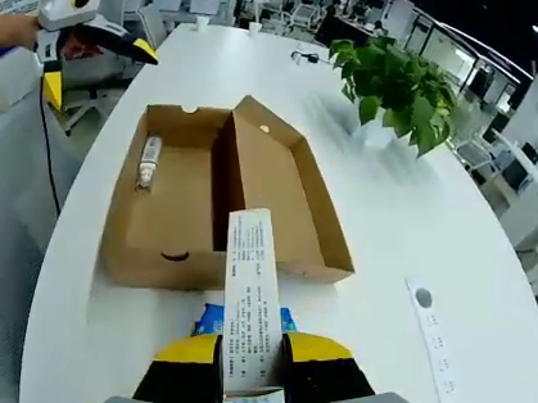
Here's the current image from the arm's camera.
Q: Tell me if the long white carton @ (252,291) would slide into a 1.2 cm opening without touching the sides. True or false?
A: false
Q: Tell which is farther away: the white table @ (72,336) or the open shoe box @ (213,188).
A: the open shoe box
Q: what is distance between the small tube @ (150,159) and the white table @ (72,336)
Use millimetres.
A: 290 mm
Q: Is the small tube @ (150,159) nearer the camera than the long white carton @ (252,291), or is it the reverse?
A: the long white carton
